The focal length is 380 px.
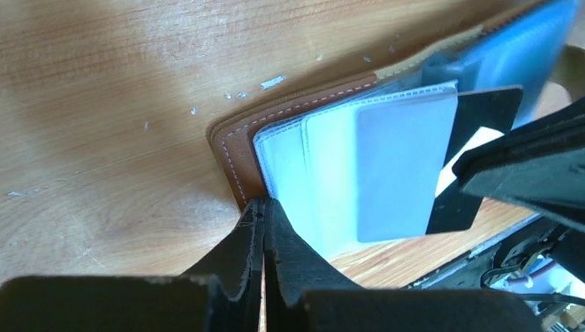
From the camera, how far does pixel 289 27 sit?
4.45 inches

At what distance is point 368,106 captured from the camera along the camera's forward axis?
0.131 metres

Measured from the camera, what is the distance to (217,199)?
0.462 ft

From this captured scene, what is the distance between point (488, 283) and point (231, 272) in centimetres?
39.9

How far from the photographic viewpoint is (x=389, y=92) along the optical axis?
133 mm

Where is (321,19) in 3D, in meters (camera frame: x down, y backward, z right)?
(-0.045, -0.117, 0.009)

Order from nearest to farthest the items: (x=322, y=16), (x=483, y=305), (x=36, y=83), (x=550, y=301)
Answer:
1. (x=483, y=305)
2. (x=36, y=83)
3. (x=322, y=16)
4. (x=550, y=301)

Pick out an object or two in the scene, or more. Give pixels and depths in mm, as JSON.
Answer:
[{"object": "dark credit card", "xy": [486, 111], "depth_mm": 140}]

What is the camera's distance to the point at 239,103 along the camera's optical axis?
12.0 centimetres

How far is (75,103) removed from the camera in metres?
0.093

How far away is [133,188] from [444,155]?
0.369 feet

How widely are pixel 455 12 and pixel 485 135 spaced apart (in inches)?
1.87

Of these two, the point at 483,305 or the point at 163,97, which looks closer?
the point at 483,305

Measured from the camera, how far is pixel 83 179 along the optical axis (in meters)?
0.107

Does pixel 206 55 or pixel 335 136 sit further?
pixel 335 136

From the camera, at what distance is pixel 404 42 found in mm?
142

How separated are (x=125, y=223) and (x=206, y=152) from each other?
3.6cm

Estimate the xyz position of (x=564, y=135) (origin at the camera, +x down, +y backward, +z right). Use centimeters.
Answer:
(-1.1, -14.0, 9.5)
